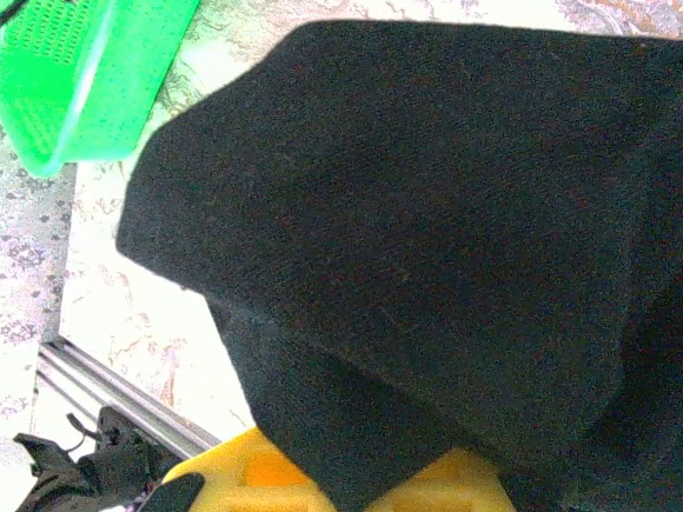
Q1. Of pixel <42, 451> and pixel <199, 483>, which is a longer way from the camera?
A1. pixel <42, 451>

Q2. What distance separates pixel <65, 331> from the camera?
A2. 66.2 cm

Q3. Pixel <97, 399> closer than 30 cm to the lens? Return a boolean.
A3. false

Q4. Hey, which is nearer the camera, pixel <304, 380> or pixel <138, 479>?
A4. pixel <304, 380>

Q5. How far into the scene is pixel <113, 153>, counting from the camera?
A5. 53.2 cm

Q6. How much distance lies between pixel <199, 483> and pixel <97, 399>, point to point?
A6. 64.1 cm

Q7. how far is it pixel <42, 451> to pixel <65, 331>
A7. 26.0 cm

